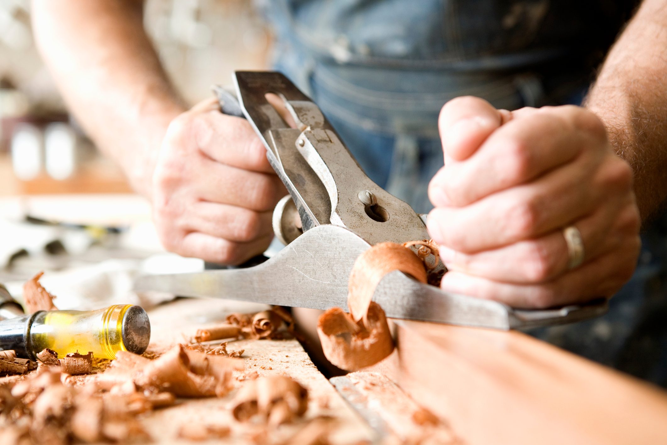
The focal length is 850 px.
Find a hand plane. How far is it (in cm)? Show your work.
Location: (335, 225)
Opposite edges: (218, 95), (585, 318)
Span in pixels = sqrt((585 - 218)^2 + (318 - 95)^2) = 429 px
Real span: about 24.6 cm
Depth = focal length * real span / span in pixels = 850 * 24.6 / 429 = 48.7 cm
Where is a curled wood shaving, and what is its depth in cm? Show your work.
Location: (173, 371)
Opposite edges: (97, 374), (241, 369)
Span in pixels = sqrt((241 - 97)^2 + (374 - 369)^2) = 144 px
Real span: about 6.5 cm
Depth = focal length * real span / span in pixels = 850 * 6.5 / 144 = 38.4 cm
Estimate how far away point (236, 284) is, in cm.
53.2
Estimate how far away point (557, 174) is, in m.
0.36
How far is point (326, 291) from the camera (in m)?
0.46
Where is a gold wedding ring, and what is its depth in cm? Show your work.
Location: (574, 247)
Opposite edges: (571, 225), (576, 267)
Span in pixels = sqrt((576 - 571)^2 + (267 - 225)^2) = 42 px
Real span: about 1.8 cm
Depth = focal length * real span / span in pixels = 850 * 1.8 / 42 = 36.4 cm
